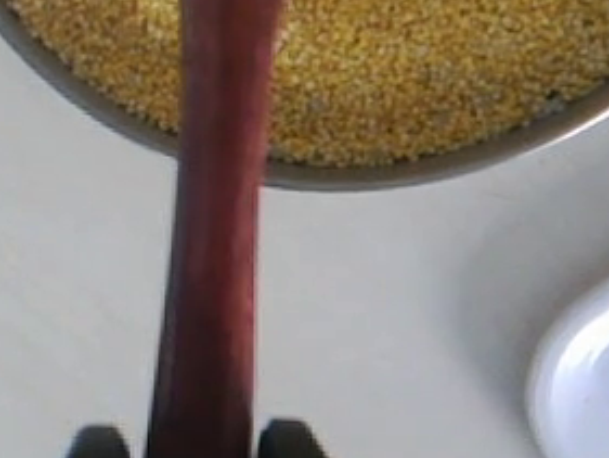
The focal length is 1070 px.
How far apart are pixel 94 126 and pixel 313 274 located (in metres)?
0.066

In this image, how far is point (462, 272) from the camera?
0.888 ft

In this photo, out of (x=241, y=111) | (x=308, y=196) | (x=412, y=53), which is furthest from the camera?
(x=308, y=196)

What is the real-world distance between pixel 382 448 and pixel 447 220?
0.211 ft

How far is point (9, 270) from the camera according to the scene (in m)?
0.263

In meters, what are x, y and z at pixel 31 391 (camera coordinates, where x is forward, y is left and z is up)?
(0.274, 0.072, -0.043)

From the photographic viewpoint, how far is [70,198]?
0.848 ft

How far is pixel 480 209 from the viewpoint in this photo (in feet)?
0.871

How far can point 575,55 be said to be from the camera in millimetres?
192

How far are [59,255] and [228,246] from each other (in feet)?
0.549

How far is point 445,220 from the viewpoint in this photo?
26.6 cm

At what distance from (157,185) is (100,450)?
0.505 feet

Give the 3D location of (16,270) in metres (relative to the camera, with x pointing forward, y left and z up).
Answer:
(0.264, 0.073, -0.010)

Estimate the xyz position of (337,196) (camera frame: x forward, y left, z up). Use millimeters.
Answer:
(262, -8, 8)

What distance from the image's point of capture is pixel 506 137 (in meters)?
0.194

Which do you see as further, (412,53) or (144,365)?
(144,365)

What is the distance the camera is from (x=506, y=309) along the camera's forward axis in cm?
27.4

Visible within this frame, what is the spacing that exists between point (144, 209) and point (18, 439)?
0.242ft

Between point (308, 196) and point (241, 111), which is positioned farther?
point (308, 196)

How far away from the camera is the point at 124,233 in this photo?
26.2 centimetres

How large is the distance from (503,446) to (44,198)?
13.5 centimetres

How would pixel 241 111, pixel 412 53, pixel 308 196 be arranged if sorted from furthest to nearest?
pixel 308 196 → pixel 412 53 → pixel 241 111
